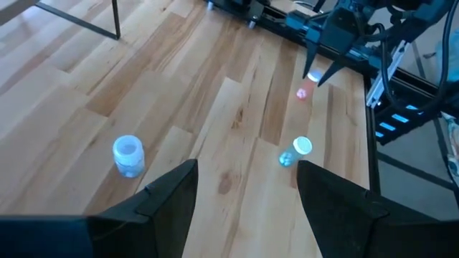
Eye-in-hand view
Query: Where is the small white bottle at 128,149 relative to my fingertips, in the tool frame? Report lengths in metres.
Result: It's 0.129m to the left, 0.055m down and 0.145m forward in the gripper's frame.
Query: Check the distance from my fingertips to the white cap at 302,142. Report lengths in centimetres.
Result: The gap is 25.1cm.
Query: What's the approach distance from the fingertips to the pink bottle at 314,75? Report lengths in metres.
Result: That'd be 0.346m.
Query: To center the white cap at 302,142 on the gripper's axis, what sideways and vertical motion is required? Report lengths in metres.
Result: Aligning the claw with the white cap at 302,142 in the tool frame takes 0.094m to the right and 0.078m down.
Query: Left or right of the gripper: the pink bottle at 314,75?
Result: Hmm, right.
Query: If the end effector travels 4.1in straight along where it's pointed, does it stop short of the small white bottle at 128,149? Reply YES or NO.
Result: YES
